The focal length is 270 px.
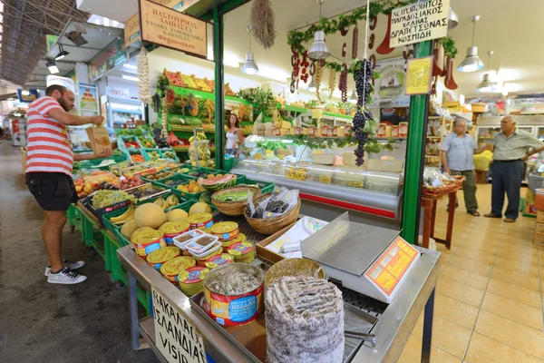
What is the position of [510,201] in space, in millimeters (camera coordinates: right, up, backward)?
(4519, -370, -5133)

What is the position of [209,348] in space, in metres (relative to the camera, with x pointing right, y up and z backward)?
(-0.19, -0.52, -0.83)

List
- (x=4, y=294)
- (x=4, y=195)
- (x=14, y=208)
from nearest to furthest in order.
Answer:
1. (x=4, y=294)
2. (x=14, y=208)
3. (x=4, y=195)

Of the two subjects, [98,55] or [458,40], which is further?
[98,55]

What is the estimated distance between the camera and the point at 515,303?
259 cm

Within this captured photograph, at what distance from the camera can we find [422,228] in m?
3.04

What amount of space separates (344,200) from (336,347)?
2128mm

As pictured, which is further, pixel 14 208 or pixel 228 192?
pixel 14 208

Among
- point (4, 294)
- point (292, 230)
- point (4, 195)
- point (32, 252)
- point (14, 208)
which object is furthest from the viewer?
point (4, 195)

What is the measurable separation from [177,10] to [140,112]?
11102 mm

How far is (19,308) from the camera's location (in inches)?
95.1

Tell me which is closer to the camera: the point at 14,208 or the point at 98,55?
the point at 14,208

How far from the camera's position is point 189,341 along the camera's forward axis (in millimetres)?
973

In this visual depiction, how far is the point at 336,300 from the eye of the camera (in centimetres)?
70

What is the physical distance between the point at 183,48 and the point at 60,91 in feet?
4.42

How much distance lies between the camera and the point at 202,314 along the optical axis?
0.91m

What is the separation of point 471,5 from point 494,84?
4.33 m

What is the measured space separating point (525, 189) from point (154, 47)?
12.2 meters

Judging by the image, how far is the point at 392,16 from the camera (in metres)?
2.34

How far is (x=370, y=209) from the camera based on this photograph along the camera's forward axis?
255cm

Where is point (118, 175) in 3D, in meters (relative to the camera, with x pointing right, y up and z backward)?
(-2.24, 0.09, -3.95)

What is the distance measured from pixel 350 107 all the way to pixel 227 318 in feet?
24.7

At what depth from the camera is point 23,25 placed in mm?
7316
